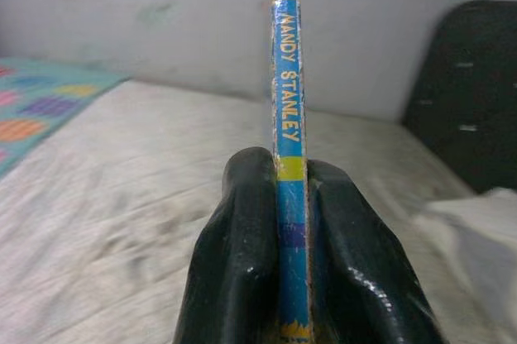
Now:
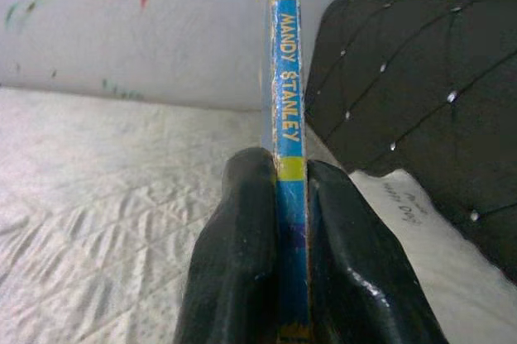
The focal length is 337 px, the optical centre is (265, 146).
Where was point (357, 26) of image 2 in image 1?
[492, 40]
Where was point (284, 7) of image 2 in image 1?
moved
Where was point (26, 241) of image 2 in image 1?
hidden
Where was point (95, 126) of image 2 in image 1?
[222, 123]
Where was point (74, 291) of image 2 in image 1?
hidden
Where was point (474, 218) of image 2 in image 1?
out of view
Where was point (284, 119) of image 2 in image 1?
moved
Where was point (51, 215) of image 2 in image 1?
hidden
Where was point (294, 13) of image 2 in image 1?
moved
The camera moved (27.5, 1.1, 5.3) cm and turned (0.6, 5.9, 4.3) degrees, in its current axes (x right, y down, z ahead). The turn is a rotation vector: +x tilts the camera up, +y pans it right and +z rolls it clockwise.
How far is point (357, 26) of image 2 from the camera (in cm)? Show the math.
Same point in image 1: (492, 40)
Lens distortion: small
Without the rotation = (492, 40) rotated by (-0.6, -5.9, -4.3) degrees = (436, 36)
Disparity in x = 436 - 357 = 79 px
Pixels from centre = 436 - 265 = 171 px
Depth = (focal length × move right - pixels from centre × move ahead) / disparity = (337 × 27.5 - 171 × 5.3) / 79 = (9267.5 - 906.3) / 79 = 8361.2 / 79 = 105.8 cm
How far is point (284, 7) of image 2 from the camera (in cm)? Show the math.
Same point in image 1: it moved, so can't triangulate
Estimated depth ≈ 10.7 cm
